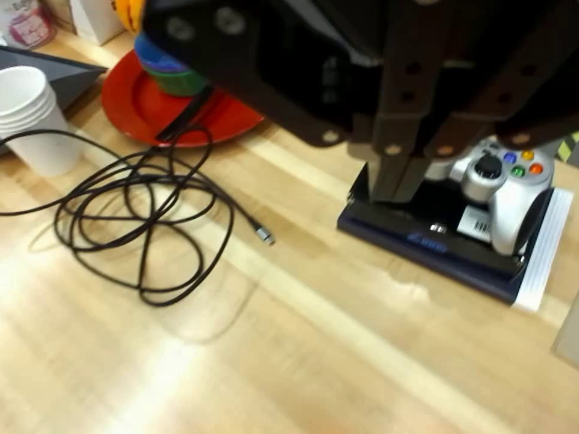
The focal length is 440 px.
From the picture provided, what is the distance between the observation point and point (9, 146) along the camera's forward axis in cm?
46.5

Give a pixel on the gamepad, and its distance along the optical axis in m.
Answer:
(508, 198), 0.333 m

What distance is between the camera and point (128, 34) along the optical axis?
64.4 centimetres

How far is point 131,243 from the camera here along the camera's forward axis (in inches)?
17.12

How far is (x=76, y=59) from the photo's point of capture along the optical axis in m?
0.618

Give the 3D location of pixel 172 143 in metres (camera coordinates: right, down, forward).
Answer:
(-0.126, -0.080, 0.481)

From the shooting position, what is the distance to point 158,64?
1.633 feet

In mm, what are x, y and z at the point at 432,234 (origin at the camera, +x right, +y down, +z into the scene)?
(121, 15, 371)

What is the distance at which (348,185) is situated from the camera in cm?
44.9

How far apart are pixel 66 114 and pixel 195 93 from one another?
0.552 ft

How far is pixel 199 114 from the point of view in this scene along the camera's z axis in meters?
0.515

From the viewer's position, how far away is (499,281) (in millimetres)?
359
